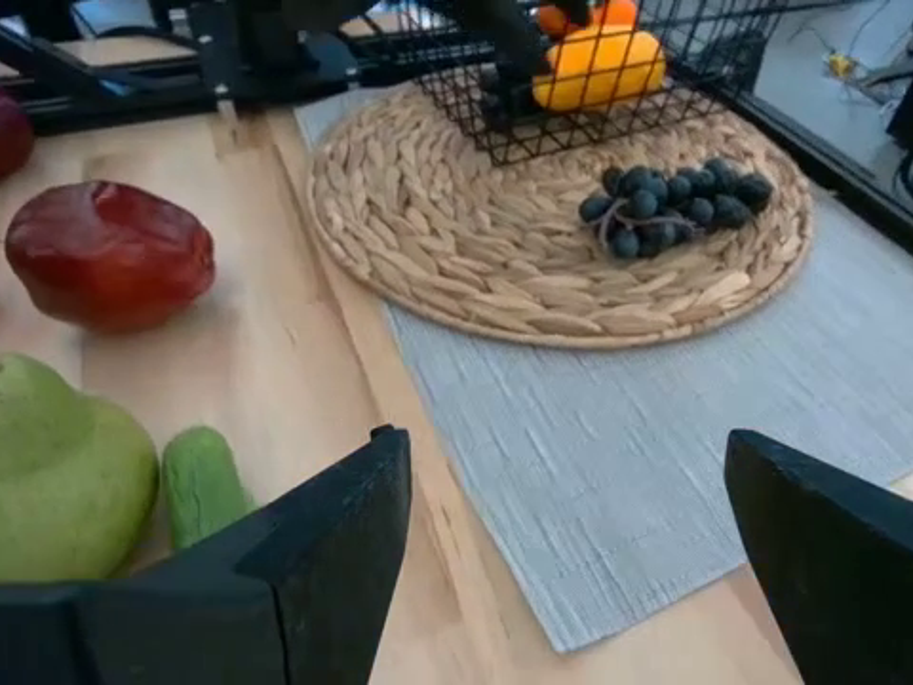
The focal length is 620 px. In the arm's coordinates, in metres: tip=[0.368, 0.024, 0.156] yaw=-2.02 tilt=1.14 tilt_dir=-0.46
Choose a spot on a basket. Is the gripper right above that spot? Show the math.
Basket: at (544, 103)
Spot straight below the gripper: below the image
Error right in the image: about 0.009 m
Error up in the image: about 0.386 m
Image right, in the arm's axes = (cos(yaw), sin(yaw)) = (cos(-2.02), sin(-2.02)) = (-0.434, -0.901)
Image up, in the arm's axes = (-sin(yaw), cos(yaw)) = (0.901, -0.434)
Move = error right * image right + error up * image up = 0.009 * (-0.434, -0.901) + 0.386 * (0.901, -0.434) = (0.344, -0.176) m
Goal = tip + move = (0.368, 0.024) + (0.344, -0.176) = (0.712, -0.152) m
Length of the move = sqrt(0.344^2 + (-0.176)^2) = 0.386 m
Lined up (within 0.02 m)? 0.386 >= 0.02, so no
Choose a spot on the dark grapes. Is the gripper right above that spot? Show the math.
Dark grapes: at (678, 198)
Spot straight below the gripper: below the image
Error right in the image: about 0.089 m
Error up in the image: about 0.271 m
Image right, in the arm's axes = (cos(yaw), sin(yaw)) = (cos(-2.02), sin(-2.02)) = (-0.434, -0.901)
Image up, in the arm's axes = (-sin(yaw), cos(yaw)) = (0.901, -0.434)
Move = error right * image right + error up * image up = 0.089 * (-0.434, -0.901) + 0.271 * (0.901, -0.434) = (0.206, -0.198) m
Goal = tip + move = (0.368, 0.024) + (0.206, -0.198) = (0.574, -0.174) m
Length of the move = sqrt(0.206^2 + (-0.198)^2) = 0.286 m
Lined up (within 0.02 m)? 0.286 >= 0.02, so no
